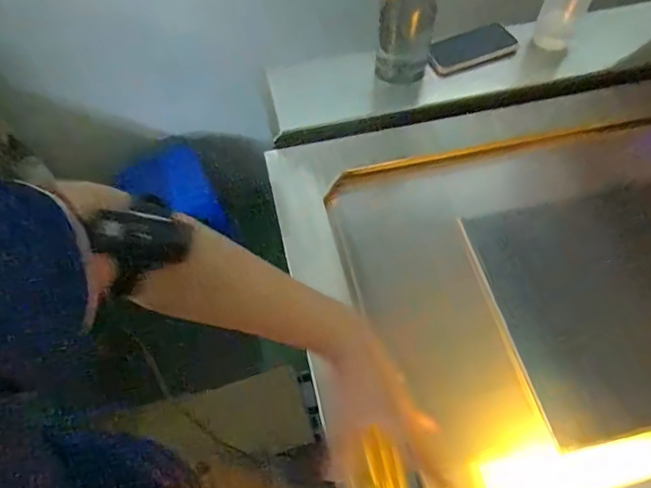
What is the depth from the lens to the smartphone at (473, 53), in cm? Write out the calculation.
Edge pixels: (428, 63), (513, 35)
Physical span parallel to the image plane ≈ 16.3 cm
Span in pixels = √((513 − 428)² + (63 − 35)²) = 89 px
Focal length ≈ 470 px
Distance = focal length × physical span ÷ span in pixels = 470 × 16.3 ÷ 89 = 86.1 cm
